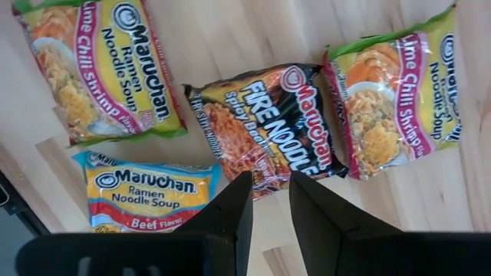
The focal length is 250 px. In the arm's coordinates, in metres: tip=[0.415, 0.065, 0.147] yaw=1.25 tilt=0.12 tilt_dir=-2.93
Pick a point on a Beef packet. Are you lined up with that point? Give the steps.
Beef packet: at (258, 108)
Going straight down, the gripper lands at: (270, 131)
Error right in the image ≈ -0.009 m
Error up in the image ≈ 0.019 m
Image right, in the arm's axes = (cos(yaw), sin(yaw)) = (cos(1.25), sin(1.25)) = (0.315, 0.949)
Image up, in the arm's axes = (-sin(yaw), cos(yaw)) = (-0.949, 0.315)
Move = error right × image right + error up × image up = -0.009 × (0.315, 0.949) + 0.019 × (-0.949, 0.315) = (-0.021, -0.003) m
Target = tip + move = (0.415, 0.065) + (-0.021, -0.003) = (0.394, 0.062) m
Length of the move = √((-0.021)² + (-0.003)²) = 0.021 m
Lined up (within 0.02 m)? 0.021 ≥ 0.02, so no
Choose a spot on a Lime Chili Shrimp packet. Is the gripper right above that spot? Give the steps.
Lime Chili Shrimp packet: at (391, 70)
Going straight down, the gripper lands at: (270, 131)
Error right in the image ≈ 0.095 m
Error up in the image ≈ 0.051 m
Image right, in the arm's axes = (cos(yaw), sin(yaw)) = (cos(1.25), sin(1.25)) = (0.315, 0.949)
Image up, in the arm's axes = (-sin(yaw), cos(yaw)) = (-0.949, 0.315)
Move = error right × image right + error up × image up = 0.095 × (0.315, 0.949) + 0.051 × (-0.949, 0.315) = (-0.018, 0.106) m
Target = tip + move = (0.415, 0.065) + (-0.018, 0.106) = (0.397, 0.171) m
Length of the move = √((-0.018)² + 0.106²) = 0.108 m
Lined up (within 0.02 m)? 0.108 ≥ 0.02, so no
